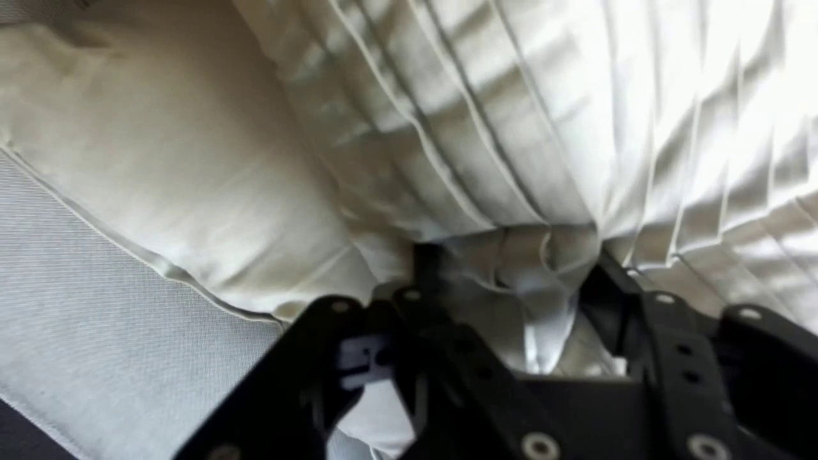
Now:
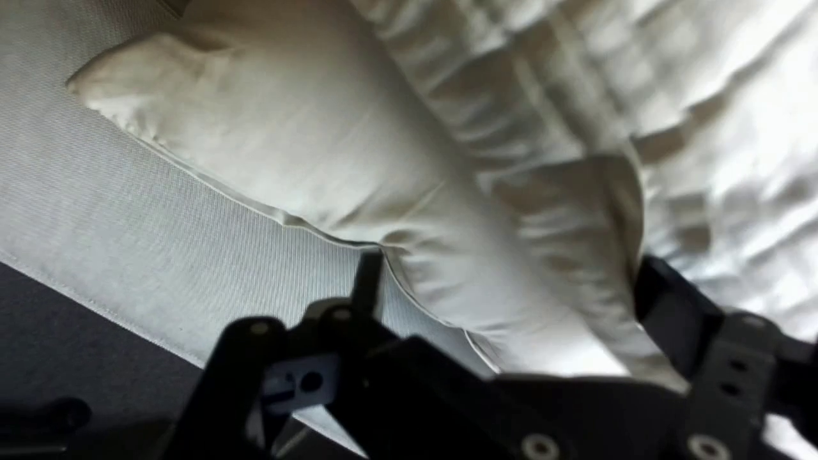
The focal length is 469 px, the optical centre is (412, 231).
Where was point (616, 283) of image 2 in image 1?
hidden
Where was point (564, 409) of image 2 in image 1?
on the gripper
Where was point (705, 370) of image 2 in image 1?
on the gripper
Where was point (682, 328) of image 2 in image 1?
on the gripper
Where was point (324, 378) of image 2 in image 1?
on the gripper
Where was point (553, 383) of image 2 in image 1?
on the gripper
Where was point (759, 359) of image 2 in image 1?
on the gripper
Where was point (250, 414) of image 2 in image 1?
on the gripper
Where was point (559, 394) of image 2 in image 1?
on the gripper
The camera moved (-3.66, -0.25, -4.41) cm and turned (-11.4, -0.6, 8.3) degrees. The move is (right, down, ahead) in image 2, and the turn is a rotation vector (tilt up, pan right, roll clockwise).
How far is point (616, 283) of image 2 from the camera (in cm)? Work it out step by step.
Same point in image 1: hidden, so can't triangulate
Estimated depth ≈ 16.0 cm
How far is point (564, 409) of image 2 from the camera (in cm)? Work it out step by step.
Same point in image 1: it moves with the camera, so can't triangulate
Estimated depth ≈ 8.8 cm
